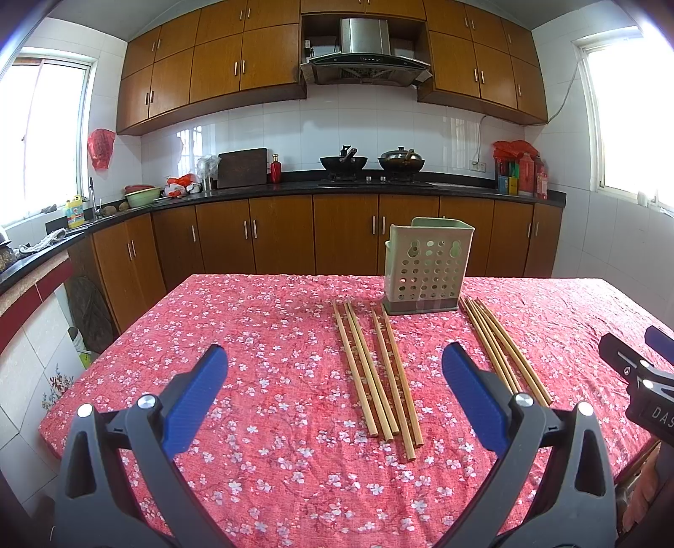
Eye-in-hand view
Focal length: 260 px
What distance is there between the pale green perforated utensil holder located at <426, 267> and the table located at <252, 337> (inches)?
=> I'd say 10.8in.
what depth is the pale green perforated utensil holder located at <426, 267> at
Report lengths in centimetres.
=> It's roughly 37.4cm from the lens.
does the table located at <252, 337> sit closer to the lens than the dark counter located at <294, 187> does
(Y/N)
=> Y.
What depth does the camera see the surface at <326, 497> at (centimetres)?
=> Roughly 14.5cm.
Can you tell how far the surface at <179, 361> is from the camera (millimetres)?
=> About 287mm.
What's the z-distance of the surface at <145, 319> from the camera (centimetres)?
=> Maybe 37.0cm.
